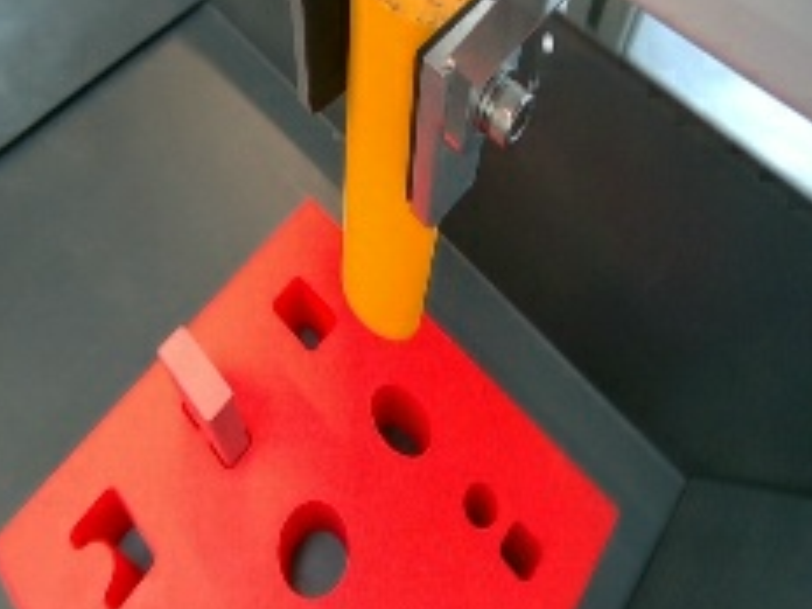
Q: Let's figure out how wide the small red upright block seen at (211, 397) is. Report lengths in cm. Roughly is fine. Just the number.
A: 2
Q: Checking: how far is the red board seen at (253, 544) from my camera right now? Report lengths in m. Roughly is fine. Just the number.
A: 0.28
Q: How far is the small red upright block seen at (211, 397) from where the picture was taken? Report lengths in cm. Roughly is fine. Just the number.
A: 26
